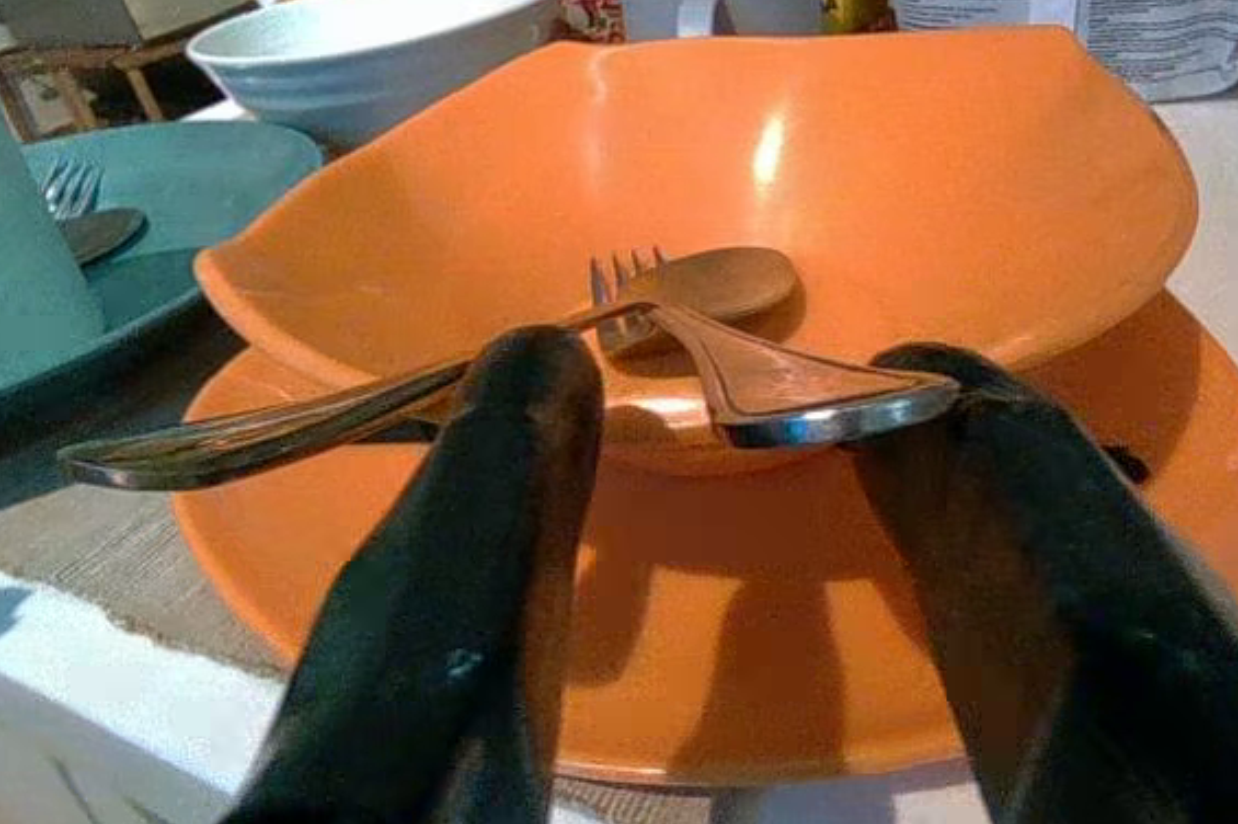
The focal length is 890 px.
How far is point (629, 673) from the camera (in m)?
0.135
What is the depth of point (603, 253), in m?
0.240
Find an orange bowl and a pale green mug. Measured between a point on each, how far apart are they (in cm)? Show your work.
Orange bowl: pixel (969, 189), depth ~ 20.2 cm
Pale green mug: pixel (31, 305), depth ~ 23.8 cm
Offset across the image ~ 24.3 cm
Depth offset = 23.8 - 20.2 = 3.6 cm
Total distance = sqrt(offset across the image**2 + depth offset**2) = sqrt(24.3**2 + 3.6**2) = 24.6 cm
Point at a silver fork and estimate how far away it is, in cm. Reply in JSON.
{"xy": [75, 182], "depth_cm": 35.5}
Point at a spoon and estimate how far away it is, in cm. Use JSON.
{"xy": [732, 283], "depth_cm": 21.8}
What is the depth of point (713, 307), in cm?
20.8
